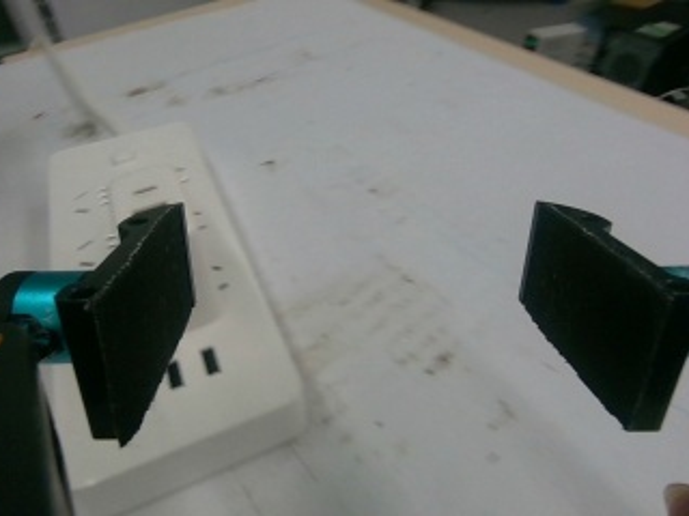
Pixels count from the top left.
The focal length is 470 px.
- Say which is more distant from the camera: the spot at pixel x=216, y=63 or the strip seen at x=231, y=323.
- The more distant is the spot at pixel x=216, y=63.
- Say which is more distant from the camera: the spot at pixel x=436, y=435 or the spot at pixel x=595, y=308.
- The more distant is the spot at pixel x=436, y=435.
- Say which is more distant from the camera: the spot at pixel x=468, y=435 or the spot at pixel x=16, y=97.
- The more distant is the spot at pixel x=16, y=97.
